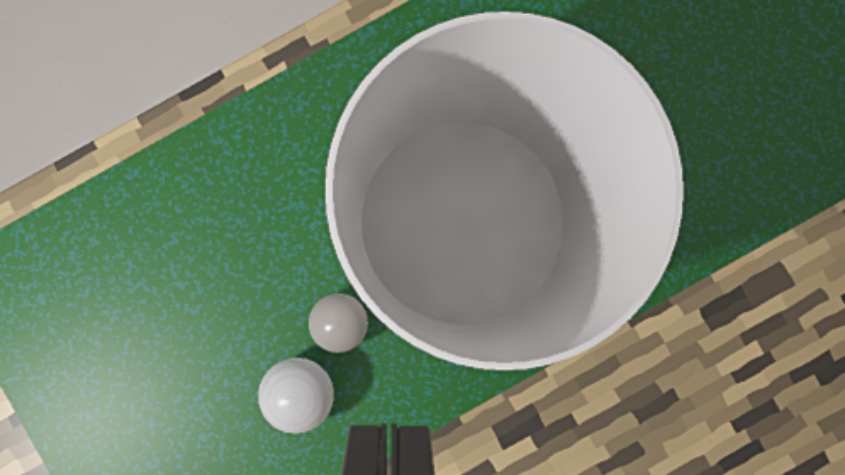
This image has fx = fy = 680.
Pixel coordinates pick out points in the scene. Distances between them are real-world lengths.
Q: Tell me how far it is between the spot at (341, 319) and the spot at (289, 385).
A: 4.6 centimetres
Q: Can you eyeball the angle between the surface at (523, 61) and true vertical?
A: 2 degrees
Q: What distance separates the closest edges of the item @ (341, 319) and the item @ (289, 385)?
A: 1.0 centimetres
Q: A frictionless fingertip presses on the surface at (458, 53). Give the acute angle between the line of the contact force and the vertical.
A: 89 degrees
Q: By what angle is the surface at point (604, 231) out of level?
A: 87 degrees
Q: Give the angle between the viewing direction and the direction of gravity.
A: 5 degrees
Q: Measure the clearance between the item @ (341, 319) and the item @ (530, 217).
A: 1.3 centimetres
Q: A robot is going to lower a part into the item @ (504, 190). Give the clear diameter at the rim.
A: 13.3 centimetres
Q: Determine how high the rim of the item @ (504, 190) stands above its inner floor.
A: 14.7 centimetres
